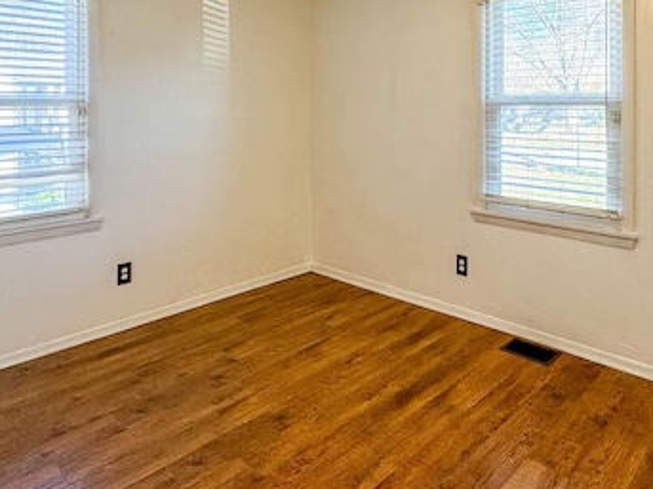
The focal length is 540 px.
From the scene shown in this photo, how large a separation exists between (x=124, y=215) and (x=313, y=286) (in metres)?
1.39

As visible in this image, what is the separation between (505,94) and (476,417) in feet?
5.61

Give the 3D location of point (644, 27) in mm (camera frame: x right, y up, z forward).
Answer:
(1512, 1026, 2275)

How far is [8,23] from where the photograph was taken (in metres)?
2.80

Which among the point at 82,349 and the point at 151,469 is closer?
the point at 151,469

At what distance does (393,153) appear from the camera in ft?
11.9

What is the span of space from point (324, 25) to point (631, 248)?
8.72 ft

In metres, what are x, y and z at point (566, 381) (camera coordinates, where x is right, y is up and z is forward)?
(1.17, -0.65, 2.60)

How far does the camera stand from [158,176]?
351cm

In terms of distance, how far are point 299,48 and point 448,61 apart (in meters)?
1.35

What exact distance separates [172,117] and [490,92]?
6.52ft

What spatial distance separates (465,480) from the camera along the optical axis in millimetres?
2009

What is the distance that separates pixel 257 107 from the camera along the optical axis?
3896 millimetres

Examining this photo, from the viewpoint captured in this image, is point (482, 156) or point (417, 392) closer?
point (417, 392)

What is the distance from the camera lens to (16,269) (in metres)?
3.09

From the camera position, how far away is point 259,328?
11.2ft

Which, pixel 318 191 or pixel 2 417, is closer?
pixel 2 417

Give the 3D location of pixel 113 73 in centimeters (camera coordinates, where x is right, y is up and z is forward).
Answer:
(-122, 101, 319)

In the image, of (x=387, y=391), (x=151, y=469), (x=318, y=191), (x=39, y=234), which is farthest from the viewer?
(x=318, y=191)

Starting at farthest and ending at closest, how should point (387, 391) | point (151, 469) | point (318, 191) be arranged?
point (318, 191) > point (387, 391) > point (151, 469)

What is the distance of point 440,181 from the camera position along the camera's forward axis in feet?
11.0

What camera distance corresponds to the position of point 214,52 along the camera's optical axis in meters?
3.57

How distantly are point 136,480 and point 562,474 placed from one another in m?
1.52
